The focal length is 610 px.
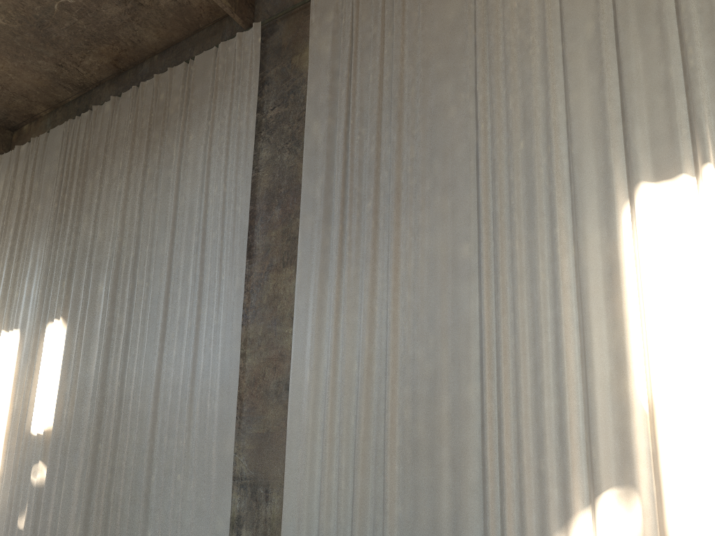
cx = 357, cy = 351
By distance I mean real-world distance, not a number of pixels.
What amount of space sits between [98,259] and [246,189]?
3.41m

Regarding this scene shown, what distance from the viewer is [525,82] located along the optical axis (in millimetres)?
6832

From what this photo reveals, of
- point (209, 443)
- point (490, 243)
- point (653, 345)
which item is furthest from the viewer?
point (209, 443)

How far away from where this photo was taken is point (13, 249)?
1247 cm

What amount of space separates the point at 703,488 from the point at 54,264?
434 inches

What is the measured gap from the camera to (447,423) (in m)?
6.49

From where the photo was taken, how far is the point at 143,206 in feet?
33.9

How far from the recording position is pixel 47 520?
990 cm

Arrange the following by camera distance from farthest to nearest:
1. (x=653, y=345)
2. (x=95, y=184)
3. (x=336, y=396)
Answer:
(x=95, y=184) > (x=336, y=396) > (x=653, y=345)

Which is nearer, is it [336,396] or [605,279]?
[605,279]

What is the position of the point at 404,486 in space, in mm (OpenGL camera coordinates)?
(508, -1458, -6615)

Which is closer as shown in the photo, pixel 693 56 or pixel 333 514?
pixel 693 56

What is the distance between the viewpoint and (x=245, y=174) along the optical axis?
9.07m

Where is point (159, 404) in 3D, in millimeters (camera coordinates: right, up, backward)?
(-2916, -789, -9040)

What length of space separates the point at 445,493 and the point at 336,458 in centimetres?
143

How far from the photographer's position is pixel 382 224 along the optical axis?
754 centimetres

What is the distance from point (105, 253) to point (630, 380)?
8734 mm

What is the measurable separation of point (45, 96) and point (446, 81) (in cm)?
938

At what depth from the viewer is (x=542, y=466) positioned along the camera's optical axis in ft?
19.2

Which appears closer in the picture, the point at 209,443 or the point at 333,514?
the point at 333,514

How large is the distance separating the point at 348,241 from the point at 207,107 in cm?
412

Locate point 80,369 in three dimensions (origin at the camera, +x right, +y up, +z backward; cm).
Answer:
(-460, -31, -1020)

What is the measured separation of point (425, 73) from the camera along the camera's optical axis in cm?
763
